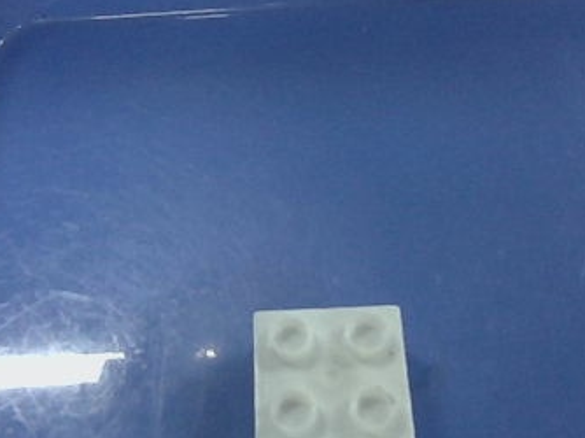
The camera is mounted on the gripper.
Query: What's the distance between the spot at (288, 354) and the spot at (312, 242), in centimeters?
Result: Straight line: 4.5 centimeters.
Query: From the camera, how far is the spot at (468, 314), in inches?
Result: The spot at (468, 314) sits about 7.8 inches away.
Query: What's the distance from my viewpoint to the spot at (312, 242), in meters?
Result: Its depth is about 0.209 meters.
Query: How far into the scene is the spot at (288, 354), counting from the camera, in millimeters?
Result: That's 171 millimeters.
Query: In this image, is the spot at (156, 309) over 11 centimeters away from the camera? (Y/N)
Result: Y
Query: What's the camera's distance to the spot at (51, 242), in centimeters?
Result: I'd say 21.1 centimeters.
